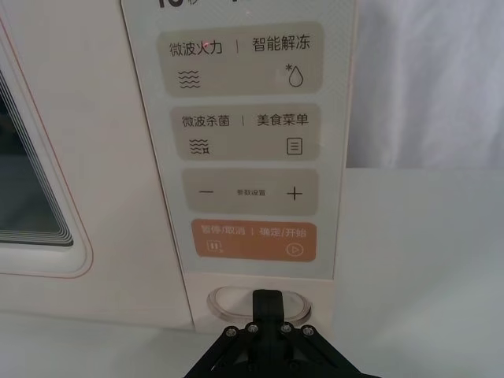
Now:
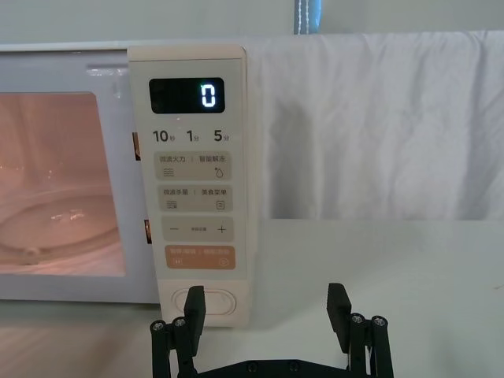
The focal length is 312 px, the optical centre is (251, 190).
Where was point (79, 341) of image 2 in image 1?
[80, 346]
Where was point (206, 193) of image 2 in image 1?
[267, 122]
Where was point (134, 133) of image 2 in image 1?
out of view
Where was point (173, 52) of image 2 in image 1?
out of view
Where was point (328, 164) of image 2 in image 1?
[414, 92]
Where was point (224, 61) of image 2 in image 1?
out of view
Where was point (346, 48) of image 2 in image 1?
out of view
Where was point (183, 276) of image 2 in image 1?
[225, 269]
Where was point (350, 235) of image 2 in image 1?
[453, 192]
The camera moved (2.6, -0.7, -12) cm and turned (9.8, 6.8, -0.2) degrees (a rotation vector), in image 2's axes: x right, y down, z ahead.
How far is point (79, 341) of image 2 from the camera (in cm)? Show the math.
In image 1: (80, 346)
Lens distortion: small
Corrected for the turn = (80, 346) rotated by (-9.8, -6.8, 0.2) degrees = (3, 436)
Parallax in y = 436 − 341 = 95 px
Pixels from centre = 436 − 190 = 246 px
Depth = (focal length × move down − pixels from centre × move ahead) ÷ parallax = (312 × (-0.7) − 246 × (-12)) ÷ 95 = (-218.4 − (-2952)) ÷ 95 = 2733.6 ÷ 95 = 28.8 cm
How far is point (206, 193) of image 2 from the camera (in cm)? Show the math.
In image 1: (267, 122)
Lens distortion: small
Corrected for the turn = (267, 122) rotated by (-9.8, -6.8, 0.2) degrees = (230, 176)
Parallax in x = 230 − 206 = 24 px
Pixels from centre = 230 − 251 = -21 px
Depth = (focal length × move right − pixels from centre × move ahead) ÷ parallax = (312 × 2.6 − (-21) × (-12)) ÷ 24 = (811.2 − 252) ÷ 24 = 559.2 ÷ 24 = 23.3 cm
